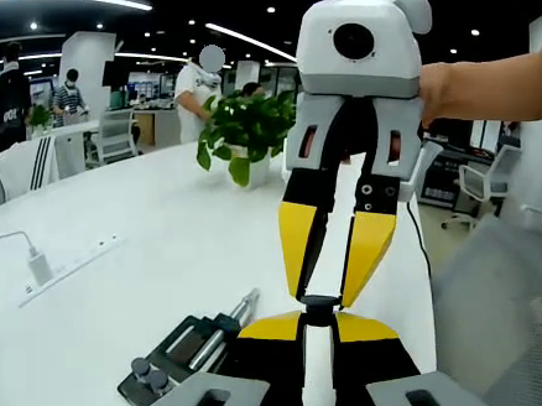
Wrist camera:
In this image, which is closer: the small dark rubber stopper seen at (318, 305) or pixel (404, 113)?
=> That's the small dark rubber stopper seen at (318, 305).
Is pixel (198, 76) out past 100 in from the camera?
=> No
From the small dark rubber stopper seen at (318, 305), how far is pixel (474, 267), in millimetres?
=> Somewhere around 335 mm.
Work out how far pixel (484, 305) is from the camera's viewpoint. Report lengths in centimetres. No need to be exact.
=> Pixel (484, 305) sits about 24 cm away.
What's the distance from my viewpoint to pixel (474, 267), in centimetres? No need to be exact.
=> About 30 cm from the camera.
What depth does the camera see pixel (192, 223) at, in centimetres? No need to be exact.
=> About 57 cm from the camera.
